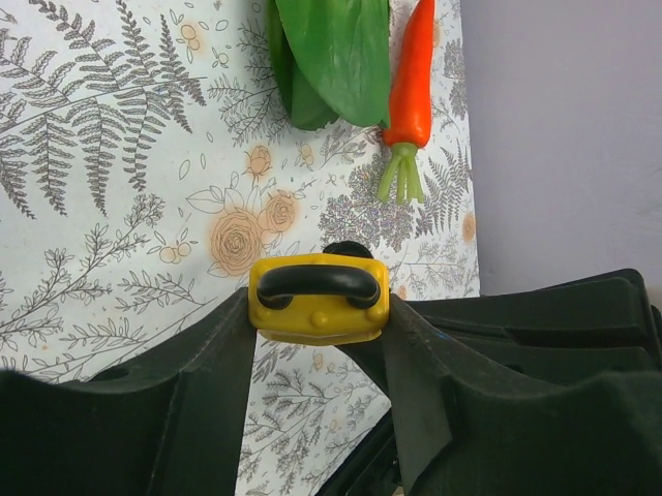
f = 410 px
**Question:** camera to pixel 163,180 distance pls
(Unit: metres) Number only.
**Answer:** 0.222

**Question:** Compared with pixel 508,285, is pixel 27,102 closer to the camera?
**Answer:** Yes.

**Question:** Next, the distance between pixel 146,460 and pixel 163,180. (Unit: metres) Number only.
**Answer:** 0.187

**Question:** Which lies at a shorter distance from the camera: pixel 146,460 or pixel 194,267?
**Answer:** pixel 146,460

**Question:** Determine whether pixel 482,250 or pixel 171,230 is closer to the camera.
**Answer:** pixel 171,230

